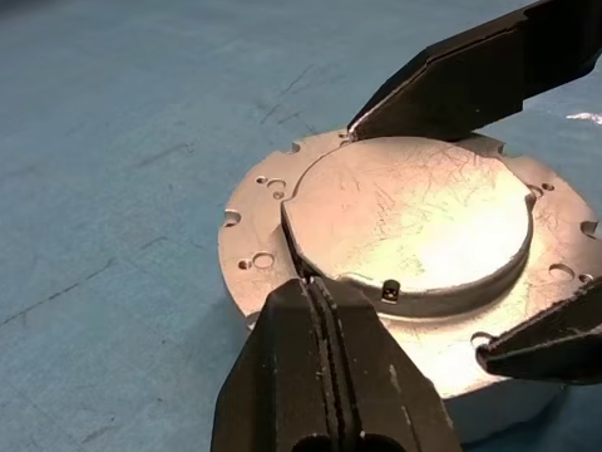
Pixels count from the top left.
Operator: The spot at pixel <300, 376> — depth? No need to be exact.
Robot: about 65mm
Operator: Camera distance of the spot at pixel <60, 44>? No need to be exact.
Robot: about 334mm
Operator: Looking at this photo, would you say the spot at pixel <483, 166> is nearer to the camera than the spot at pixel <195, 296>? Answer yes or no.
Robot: yes
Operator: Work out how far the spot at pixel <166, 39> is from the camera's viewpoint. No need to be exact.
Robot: about 331mm
